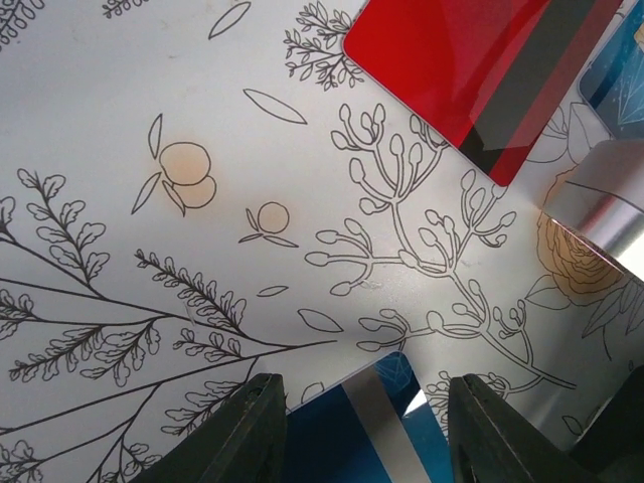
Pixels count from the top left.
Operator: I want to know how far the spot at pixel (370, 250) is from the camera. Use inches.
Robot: It's 4.0 inches away.
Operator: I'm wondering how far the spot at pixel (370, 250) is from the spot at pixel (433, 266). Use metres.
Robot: Estimated: 0.017 metres.
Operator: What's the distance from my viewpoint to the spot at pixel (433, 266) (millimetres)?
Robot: The depth is 105 millimetres.
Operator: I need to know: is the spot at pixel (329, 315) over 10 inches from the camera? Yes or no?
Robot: no
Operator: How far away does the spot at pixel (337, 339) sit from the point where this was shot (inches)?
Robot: The camera is 4.0 inches from the spot at pixel (337, 339).
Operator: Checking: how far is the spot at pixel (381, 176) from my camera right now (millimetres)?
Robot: Looks like 99 millimetres.
